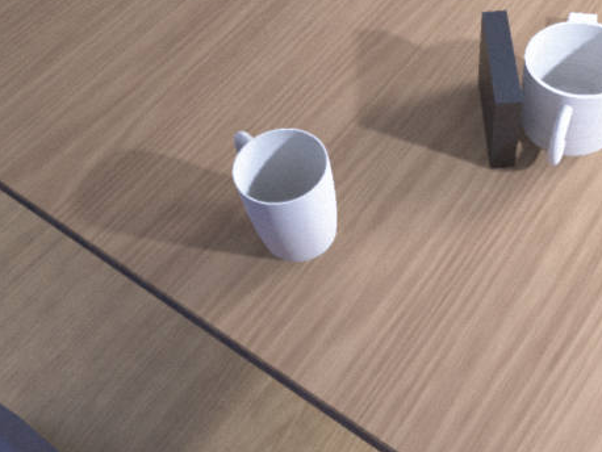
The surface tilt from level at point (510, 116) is 90 degrees.
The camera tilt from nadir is 35 degrees.
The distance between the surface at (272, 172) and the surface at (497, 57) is 21.5 centimetres.
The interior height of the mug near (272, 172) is 8.4 centimetres.
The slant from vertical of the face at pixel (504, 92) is 90 degrees.
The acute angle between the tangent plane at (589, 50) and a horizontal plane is 89 degrees.
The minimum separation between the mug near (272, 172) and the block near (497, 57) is 14.2 centimetres.
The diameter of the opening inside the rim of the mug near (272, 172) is 7.2 centimetres.
